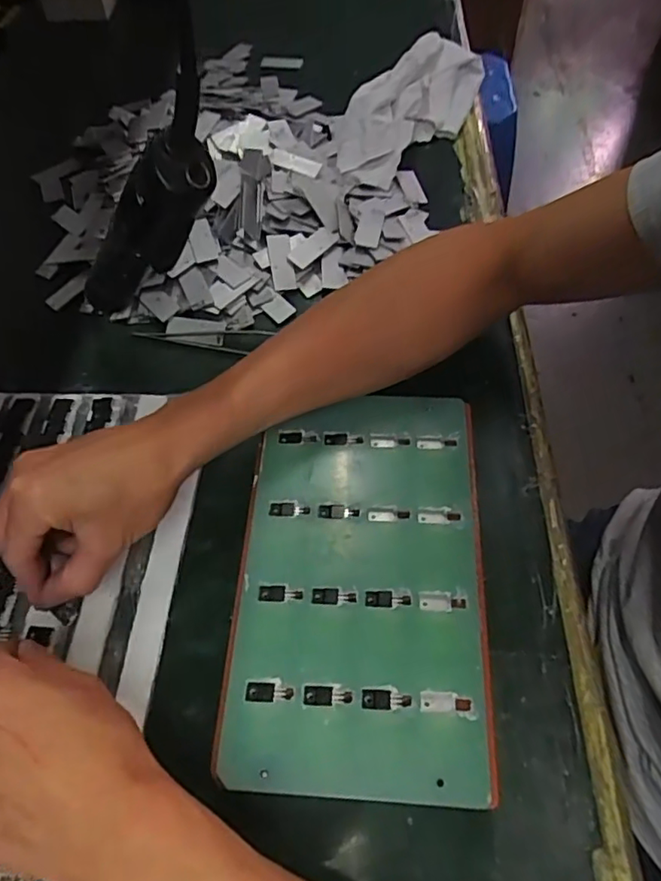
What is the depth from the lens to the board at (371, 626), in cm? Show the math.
Edge pixels: (358, 397), (358, 800)
Actual span across the line of sight ≈ 25.4 cm
Span in the image = 800 - 397 = 403 px
Focal length ≈ 590 px
Distance = focal length * actual span / span in the image = 590 * 25.4 / 403 = 37.2 cm
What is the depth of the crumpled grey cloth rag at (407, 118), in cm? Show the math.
Edge pixels: (339, 171), (479, 56)
Actual span across the line of sight ≈ 18.9 cm
Span in the image = sqrt((479 - 339)^2 + (171 - 56)^2) = 181 px
Distance = focal length * actual span / span in the image = 590 * 18.9 / 181 = 61.6 cm
